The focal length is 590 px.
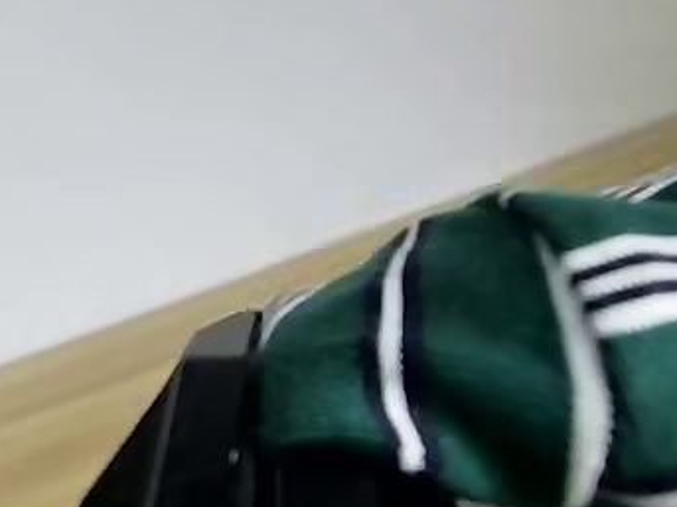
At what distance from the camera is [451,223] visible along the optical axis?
0.247 ft

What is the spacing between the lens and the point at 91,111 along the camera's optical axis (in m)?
0.44

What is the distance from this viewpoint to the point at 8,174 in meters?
0.43

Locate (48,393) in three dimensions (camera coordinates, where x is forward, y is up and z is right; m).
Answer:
(0.446, -0.111, -0.229)

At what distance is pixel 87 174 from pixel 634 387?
457 mm

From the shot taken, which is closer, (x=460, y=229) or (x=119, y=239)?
(x=460, y=229)

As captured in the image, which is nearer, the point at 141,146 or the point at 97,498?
the point at 97,498

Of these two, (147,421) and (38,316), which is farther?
(38,316)

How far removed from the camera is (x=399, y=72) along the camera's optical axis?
54.3 centimetres

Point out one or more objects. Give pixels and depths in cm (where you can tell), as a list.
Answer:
- T-shirt (604, 356)
- white wall (208, 2): 46.0 cm

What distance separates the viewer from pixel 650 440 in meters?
0.07

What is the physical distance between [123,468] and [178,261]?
459 mm

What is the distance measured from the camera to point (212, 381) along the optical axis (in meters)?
0.07

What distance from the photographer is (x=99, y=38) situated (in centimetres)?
43.3

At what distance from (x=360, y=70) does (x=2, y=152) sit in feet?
0.99

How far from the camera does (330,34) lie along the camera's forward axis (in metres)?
0.51

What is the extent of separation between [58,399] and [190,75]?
275 mm

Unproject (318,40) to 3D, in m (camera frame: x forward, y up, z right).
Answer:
(0.505, 0.180, -0.017)
